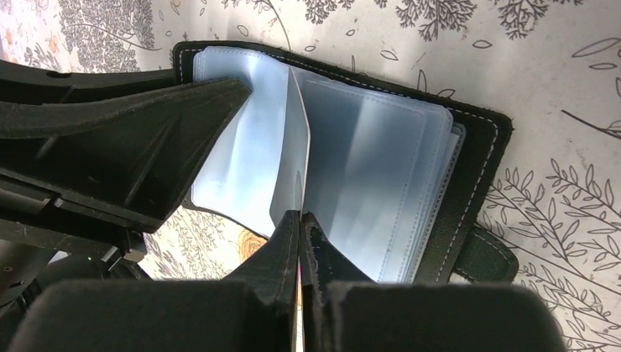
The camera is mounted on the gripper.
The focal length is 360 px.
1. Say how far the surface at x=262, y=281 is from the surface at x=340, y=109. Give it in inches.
roughly 3.6 inches
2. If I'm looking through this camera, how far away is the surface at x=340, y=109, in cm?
roughly 15.1 centimetres
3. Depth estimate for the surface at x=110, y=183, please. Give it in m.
roughly 0.156 metres
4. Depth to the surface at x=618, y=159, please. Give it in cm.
roughly 10.5 centimetres
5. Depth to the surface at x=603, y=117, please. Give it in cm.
roughly 10.4 centimetres
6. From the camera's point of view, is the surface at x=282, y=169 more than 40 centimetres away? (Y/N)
N
